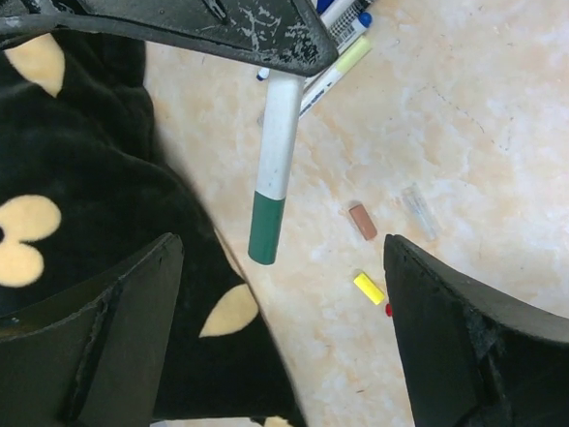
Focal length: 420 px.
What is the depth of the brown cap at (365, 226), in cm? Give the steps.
Physical span ≈ 3.3 cm
Opposite edges: (353, 205), (372, 239)
Span in pixels = √((372 − 353)² + (239 − 205)²) = 39 px
Distance from the camera = focal length × physical span / span in pixels = 420 × 3.3 / 39 = 35.5 cm
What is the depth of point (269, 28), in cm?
12.7
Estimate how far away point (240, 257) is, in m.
0.46
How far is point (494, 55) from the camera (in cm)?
27.8
